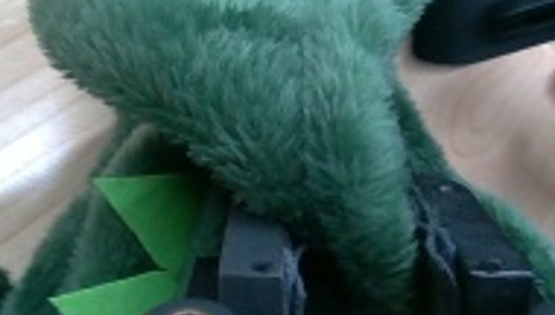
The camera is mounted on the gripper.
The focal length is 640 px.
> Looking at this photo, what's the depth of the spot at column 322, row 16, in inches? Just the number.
3.8
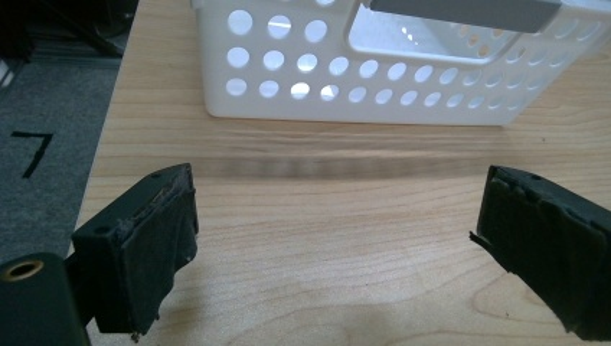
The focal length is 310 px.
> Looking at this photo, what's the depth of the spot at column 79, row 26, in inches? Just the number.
42.8
